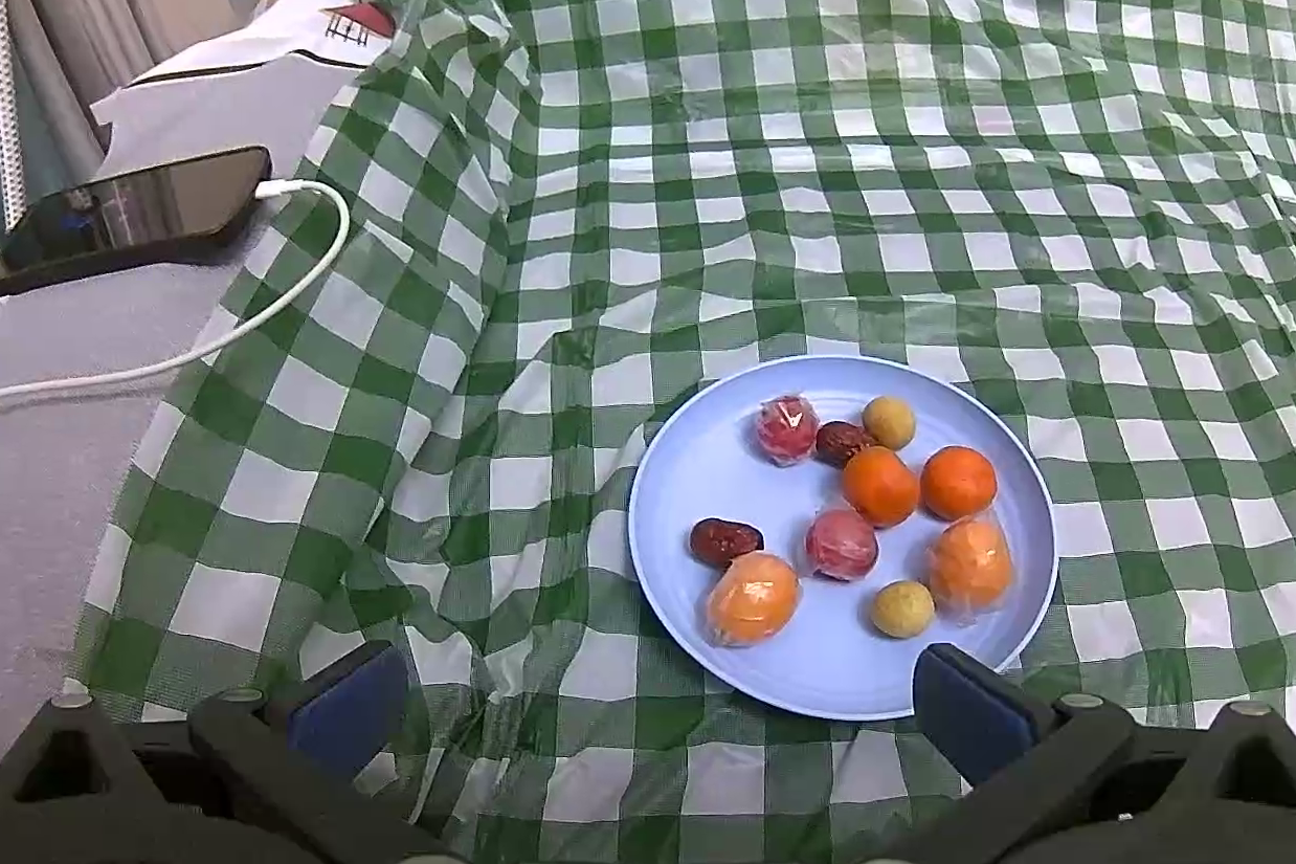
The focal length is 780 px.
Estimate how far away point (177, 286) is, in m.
0.289
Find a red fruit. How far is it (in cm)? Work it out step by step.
Location: (843, 548)
Endpoints: (805, 545), (877, 545)
Size in pixels = 877 - 805 = 72 px
Physical size ≈ 3.3 cm
Depth = focal length × physical size / size in pixels = 780 × 3.3 / 72 = 35.8 cm
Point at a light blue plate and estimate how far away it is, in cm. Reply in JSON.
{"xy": [825, 661], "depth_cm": 32.2}
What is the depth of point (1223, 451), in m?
0.371
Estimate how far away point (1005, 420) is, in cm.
39.9
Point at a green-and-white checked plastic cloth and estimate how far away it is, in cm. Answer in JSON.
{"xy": [1110, 98], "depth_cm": 54.6}
